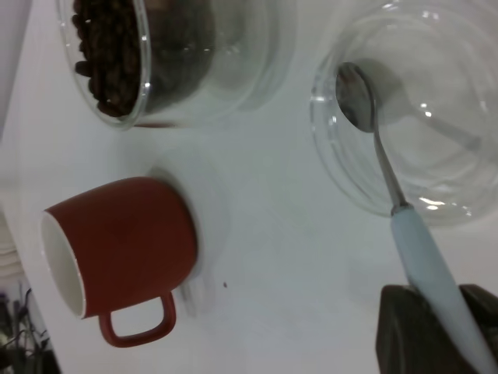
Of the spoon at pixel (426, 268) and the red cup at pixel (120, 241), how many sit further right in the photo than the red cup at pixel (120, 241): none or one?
one
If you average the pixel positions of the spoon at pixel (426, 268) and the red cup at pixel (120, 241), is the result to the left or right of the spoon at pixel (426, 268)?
left
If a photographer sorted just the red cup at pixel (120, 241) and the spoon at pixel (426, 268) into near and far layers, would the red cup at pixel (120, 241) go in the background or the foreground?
the background
